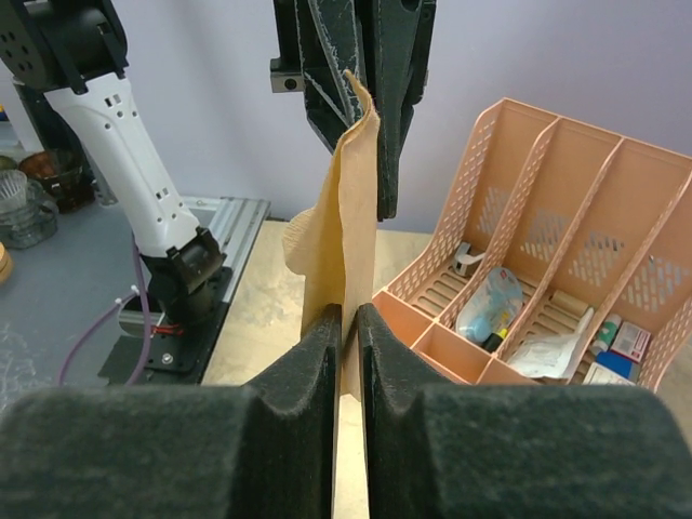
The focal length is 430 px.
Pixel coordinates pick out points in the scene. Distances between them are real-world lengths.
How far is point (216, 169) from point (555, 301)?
641 mm

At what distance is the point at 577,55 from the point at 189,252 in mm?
614

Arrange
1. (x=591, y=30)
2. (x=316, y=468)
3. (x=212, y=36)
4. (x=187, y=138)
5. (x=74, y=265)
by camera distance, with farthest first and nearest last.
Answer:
(x=187, y=138), (x=74, y=265), (x=212, y=36), (x=591, y=30), (x=316, y=468)

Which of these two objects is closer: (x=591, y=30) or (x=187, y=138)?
(x=591, y=30)

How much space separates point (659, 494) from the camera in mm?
29

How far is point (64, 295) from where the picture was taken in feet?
2.09

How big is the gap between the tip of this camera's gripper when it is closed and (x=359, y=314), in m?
0.02

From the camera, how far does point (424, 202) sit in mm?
810

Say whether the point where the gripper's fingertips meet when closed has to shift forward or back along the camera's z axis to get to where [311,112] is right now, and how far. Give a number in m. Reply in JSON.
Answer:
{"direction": "forward", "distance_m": 0.057}

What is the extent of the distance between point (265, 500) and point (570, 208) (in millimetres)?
653

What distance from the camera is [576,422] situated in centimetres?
3.2

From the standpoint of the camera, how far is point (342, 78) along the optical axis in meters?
0.16

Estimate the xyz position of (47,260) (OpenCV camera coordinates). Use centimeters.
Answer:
(-50.7, -0.8, 69.4)

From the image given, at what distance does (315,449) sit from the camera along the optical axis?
0.06 meters

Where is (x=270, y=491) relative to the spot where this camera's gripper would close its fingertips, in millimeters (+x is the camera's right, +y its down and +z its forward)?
(-8, 8, -105)

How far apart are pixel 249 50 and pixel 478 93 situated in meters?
0.36

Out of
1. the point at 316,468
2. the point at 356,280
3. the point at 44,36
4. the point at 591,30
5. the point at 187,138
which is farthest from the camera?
the point at 187,138

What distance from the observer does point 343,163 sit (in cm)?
11.7

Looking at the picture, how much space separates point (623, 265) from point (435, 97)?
0.38 metres

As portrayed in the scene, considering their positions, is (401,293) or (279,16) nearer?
(279,16)

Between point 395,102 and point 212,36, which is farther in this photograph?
point 212,36

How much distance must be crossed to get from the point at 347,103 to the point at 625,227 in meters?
0.55

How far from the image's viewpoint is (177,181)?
83.0 cm

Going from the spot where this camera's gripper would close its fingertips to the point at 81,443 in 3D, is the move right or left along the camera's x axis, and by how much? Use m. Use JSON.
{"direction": "left", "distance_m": 0.019}

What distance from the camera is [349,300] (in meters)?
0.14

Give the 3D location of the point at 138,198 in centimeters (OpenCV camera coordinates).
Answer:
(-23.5, -7.3, 46.2)

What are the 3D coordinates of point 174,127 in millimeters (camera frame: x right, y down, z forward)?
(-319, -247, 753)
